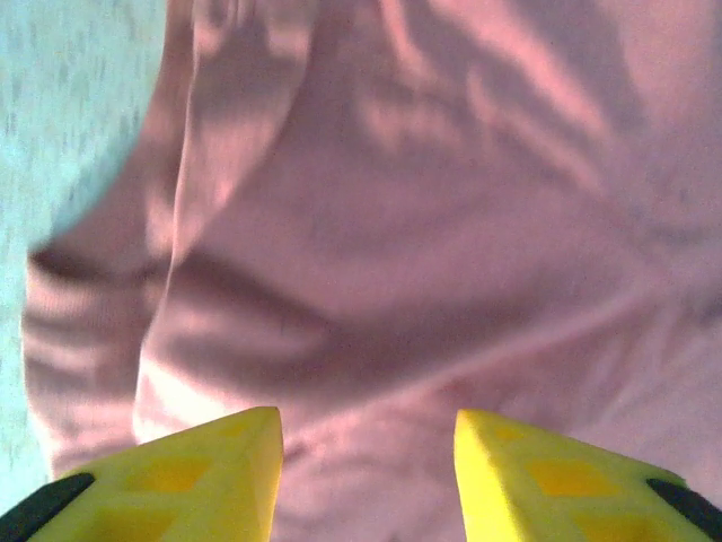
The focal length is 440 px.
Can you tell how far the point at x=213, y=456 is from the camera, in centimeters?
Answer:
It's 7.0 centimeters away.
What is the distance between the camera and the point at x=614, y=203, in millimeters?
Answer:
Somewhere near 177 millimeters.
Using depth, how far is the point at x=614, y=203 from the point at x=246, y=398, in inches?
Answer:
Around 6.6 inches, point to point.
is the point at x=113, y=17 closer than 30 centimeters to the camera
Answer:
Yes
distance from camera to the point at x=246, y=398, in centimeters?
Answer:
Somewhere near 17.2 centimeters.
